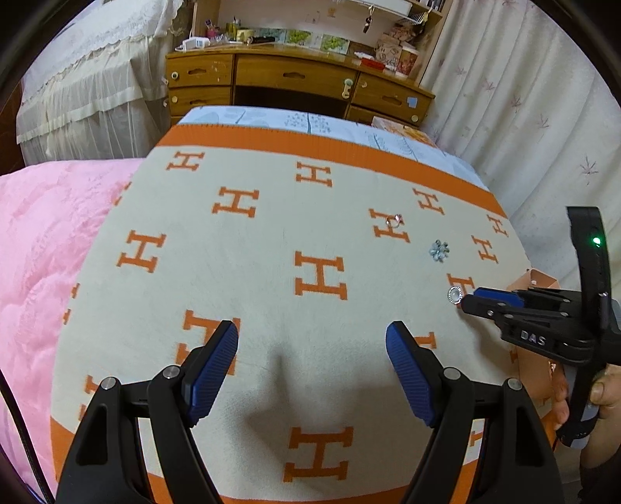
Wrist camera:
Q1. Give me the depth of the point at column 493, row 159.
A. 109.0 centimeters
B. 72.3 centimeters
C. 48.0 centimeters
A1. C.

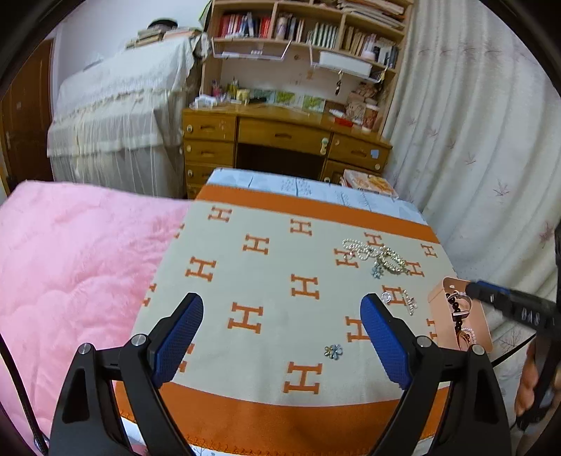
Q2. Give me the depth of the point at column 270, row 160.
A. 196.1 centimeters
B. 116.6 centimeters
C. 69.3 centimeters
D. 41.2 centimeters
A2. B.

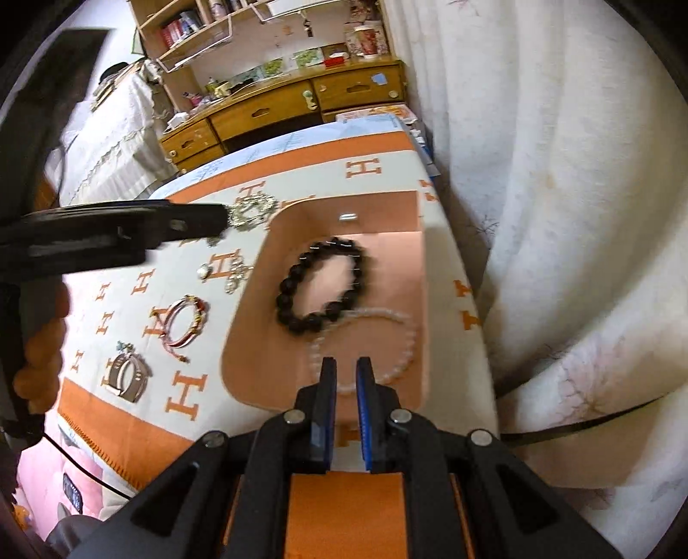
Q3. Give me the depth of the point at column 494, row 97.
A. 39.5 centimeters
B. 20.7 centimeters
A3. B.

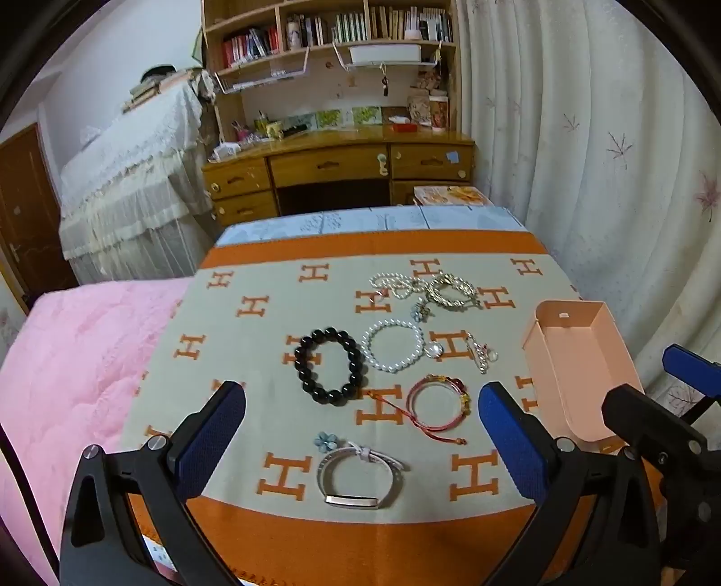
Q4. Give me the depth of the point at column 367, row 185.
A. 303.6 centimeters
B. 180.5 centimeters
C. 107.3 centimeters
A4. C.

